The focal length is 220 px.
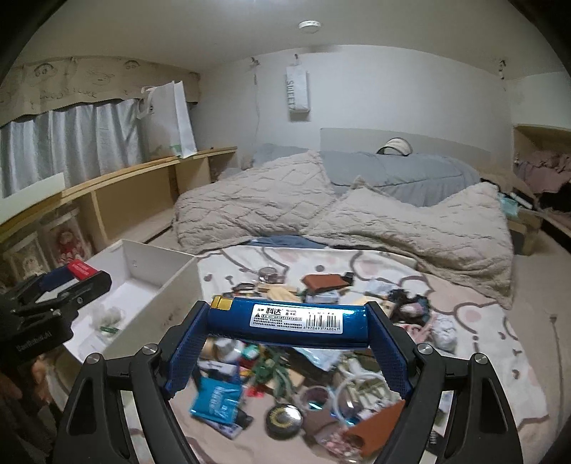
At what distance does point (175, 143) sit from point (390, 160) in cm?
98.9

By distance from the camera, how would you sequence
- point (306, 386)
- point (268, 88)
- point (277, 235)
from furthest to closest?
1. point (268, 88)
2. point (277, 235)
3. point (306, 386)

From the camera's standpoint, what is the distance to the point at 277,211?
790 mm

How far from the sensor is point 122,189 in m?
0.81

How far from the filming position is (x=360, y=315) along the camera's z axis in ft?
0.34

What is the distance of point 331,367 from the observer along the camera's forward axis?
0.27m

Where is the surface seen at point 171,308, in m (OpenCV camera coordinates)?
(-0.205, 0.110, 0.343)

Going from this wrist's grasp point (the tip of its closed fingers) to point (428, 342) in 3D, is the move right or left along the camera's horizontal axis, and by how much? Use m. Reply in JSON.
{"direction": "right", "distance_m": 0.240}

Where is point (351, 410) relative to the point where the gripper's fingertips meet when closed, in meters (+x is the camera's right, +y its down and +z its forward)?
(0.080, 0.172, 0.086)

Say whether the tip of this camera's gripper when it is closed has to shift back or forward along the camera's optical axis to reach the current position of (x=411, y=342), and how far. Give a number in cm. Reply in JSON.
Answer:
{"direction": "back", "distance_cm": 5.8}

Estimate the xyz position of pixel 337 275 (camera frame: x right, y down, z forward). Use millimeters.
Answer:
(115, 68, 499)

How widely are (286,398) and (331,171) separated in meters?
0.90

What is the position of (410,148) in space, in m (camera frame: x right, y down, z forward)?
(0.640, -0.508, 0.940)

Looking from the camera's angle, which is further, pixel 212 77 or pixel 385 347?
pixel 212 77

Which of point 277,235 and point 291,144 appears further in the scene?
point 291,144

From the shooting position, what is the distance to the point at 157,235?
816mm

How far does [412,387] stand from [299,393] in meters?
0.25

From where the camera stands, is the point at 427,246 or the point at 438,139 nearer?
the point at 427,246

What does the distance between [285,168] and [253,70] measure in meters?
0.85

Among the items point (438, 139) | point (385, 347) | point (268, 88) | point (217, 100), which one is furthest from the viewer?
point (217, 100)

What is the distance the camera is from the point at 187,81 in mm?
1066

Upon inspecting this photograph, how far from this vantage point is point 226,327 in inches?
3.93

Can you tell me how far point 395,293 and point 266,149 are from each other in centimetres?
93.8

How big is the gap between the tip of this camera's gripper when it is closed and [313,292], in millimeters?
321

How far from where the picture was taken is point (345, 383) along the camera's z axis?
0.812 feet

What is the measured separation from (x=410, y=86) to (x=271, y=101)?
86.2 cm

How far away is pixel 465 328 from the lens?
308mm
